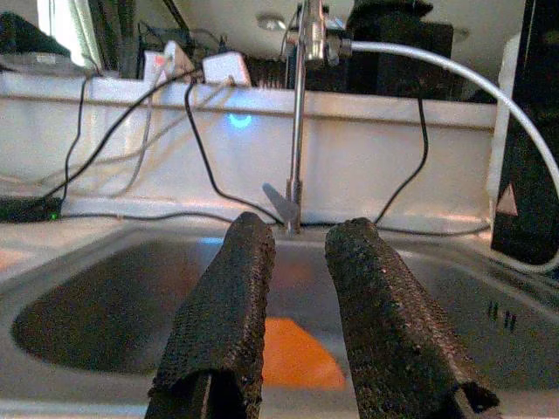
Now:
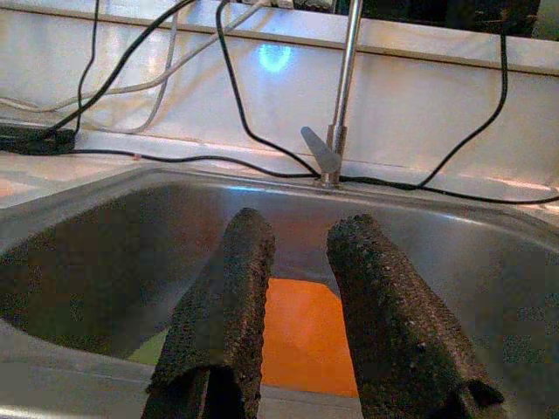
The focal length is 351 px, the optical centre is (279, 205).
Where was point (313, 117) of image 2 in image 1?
[273, 174]
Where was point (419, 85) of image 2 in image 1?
[361, 142]
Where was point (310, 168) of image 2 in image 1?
[273, 217]
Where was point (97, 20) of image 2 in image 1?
[83, 103]
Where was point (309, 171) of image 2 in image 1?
[273, 220]
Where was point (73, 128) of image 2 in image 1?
[61, 196]
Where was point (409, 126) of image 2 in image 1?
[356, 175]
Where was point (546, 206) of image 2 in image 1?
[479, 235]
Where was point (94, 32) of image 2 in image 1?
[80, 114]
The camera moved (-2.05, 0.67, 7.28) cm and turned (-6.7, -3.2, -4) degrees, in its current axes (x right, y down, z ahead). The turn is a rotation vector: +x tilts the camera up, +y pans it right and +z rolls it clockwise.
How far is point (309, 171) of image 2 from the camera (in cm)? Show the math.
In image 1: (273, 220)
Lens distortion: small
Corrected for the turn = (273, 220) rotated by (6.7, 3.2, 4) degrees = (293, 179)
Shift in x = 293 − 309 = -16 px
Pixels from centre = 293 − 279 = 14 px
Depth = (focal length × move right − pixels from centre × move ahead) ÷ shift = (351 × (-2.05) − 14 × 7.28) ÷ (-16) = (-719.55 − 101.92) ÷ (-16) = -821.47 ÷ (-16) = 51.3 cm
